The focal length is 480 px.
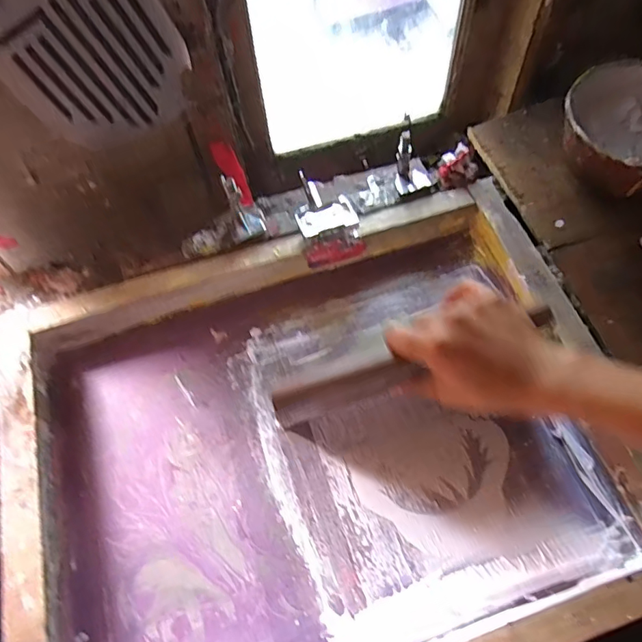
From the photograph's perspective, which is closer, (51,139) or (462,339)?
(462,339)

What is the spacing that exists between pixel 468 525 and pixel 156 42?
0.549m

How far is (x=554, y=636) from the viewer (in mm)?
321

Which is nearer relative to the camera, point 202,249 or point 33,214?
point 202,249

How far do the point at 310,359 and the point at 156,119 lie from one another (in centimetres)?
31.3

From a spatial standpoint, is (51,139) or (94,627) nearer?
(94,627)

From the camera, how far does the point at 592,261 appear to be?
571 mm

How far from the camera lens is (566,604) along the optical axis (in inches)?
13.09

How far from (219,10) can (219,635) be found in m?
0.615

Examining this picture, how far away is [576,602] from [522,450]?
0.142 meters

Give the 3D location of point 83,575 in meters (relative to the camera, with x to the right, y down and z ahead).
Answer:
(-0.211, 0.229, 0.406)

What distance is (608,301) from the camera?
0.544 m

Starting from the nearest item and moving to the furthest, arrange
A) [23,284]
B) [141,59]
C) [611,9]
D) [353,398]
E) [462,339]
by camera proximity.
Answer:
[462,339] → [353,398] → [141,59] → [23,284] → [611,9]

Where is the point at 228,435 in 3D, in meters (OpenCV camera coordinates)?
(-0.092, 0.121, 0.479)

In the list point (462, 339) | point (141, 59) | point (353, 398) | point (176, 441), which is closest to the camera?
point (462, 339)

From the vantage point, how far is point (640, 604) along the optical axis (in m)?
0.329

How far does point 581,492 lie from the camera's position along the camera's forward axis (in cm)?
41.5

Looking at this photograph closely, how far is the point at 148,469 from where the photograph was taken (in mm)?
460

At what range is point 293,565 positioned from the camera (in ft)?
1.305

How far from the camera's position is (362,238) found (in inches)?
22.12

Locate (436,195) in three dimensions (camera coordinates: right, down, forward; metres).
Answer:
(0.135, -0.134, 0.583)

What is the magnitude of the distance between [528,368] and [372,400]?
0.179m

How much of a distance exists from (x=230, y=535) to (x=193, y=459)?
8.6 centimetres
